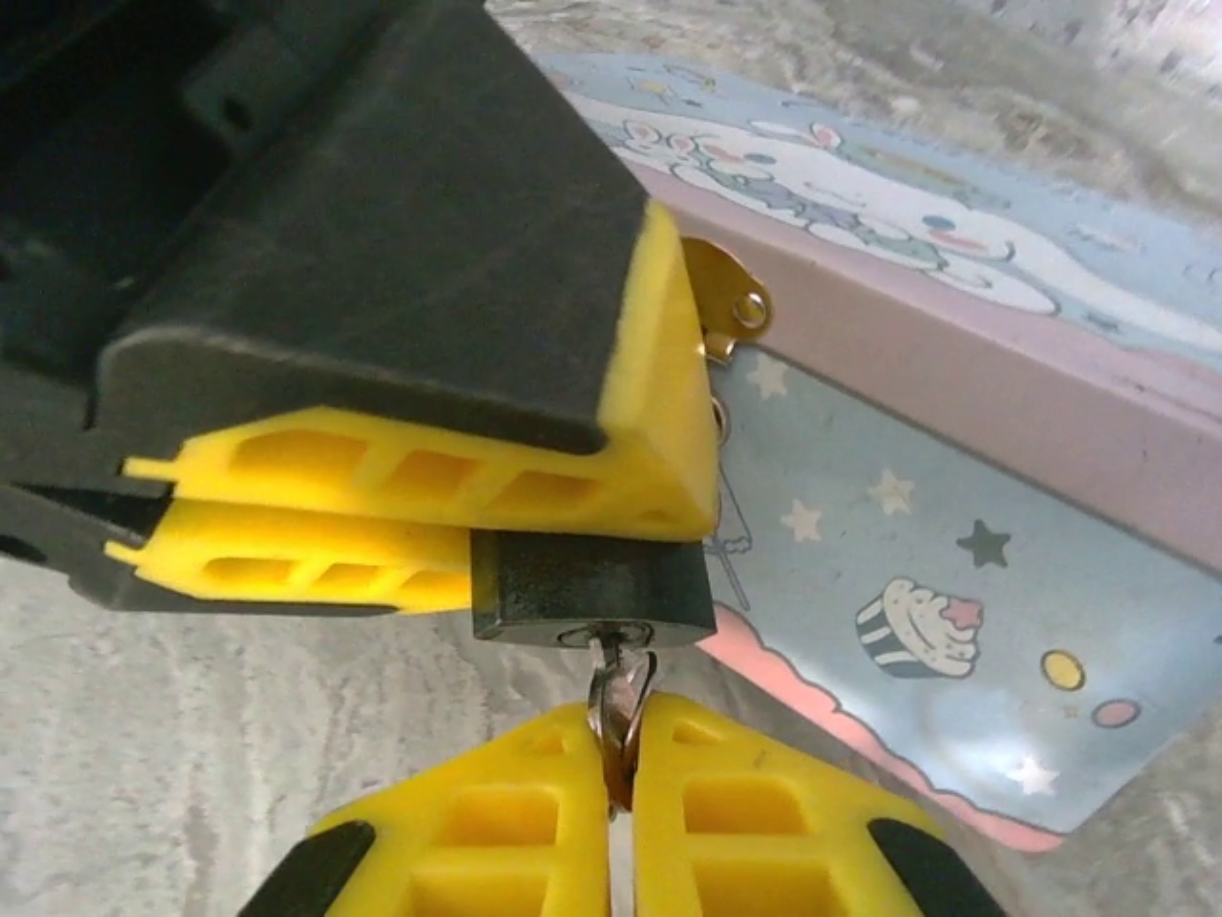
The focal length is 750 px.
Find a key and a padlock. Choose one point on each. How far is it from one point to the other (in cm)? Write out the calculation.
Key: pixel (617, 703), depth: about 8.6 cm
Padlock: pixel (592, 589), depth: about 8.4 cm
Gap across the image: about 1.4 cm
Depth gap = 8.6 - 8.4 = 0.2 cm
Straight-line distance = sqrt(gap across the image^2 + depth gap^2) = sqrt(1.4^2 + 0.2^2) = 1.4 cm
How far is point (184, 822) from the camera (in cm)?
14.5
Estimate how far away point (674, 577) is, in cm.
8.8
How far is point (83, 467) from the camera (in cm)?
5.7
